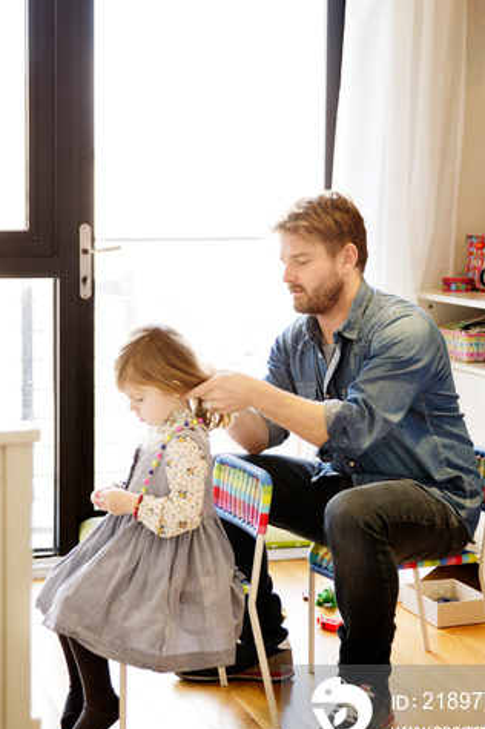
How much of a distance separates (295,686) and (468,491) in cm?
61

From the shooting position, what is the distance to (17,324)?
3.33m

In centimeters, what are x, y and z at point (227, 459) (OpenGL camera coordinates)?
(-3, -20, -242)

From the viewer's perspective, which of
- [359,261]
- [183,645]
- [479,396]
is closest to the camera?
[183,645]

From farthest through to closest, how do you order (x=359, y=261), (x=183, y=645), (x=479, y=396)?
(x=479, y=396), (x=359, y=261), (x=183, y=645)

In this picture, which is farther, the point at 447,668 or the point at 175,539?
the point at 447,668

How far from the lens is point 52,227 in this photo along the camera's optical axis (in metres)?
3.31

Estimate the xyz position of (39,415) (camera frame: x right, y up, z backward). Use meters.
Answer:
(-0.62, -0.15, -3.40)

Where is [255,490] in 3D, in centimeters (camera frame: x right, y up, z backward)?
(3, -25, -227)

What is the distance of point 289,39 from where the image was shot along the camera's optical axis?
3.47 metres

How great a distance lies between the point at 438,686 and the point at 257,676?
1.35 ft

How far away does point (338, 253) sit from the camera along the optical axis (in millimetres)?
2453

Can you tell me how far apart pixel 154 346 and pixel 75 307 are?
121 cm

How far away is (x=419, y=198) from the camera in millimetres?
3338

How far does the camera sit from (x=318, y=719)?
2.38m

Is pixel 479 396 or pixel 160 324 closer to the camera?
pixel 160 324

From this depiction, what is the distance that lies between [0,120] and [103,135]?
31 cm

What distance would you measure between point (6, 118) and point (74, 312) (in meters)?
0.60

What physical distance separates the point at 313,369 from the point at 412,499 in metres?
0.42

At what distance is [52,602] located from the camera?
219 cm

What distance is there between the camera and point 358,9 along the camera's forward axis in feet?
10.8

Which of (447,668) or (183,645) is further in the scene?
(447,668)

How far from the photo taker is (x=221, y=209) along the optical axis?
347 centimetres
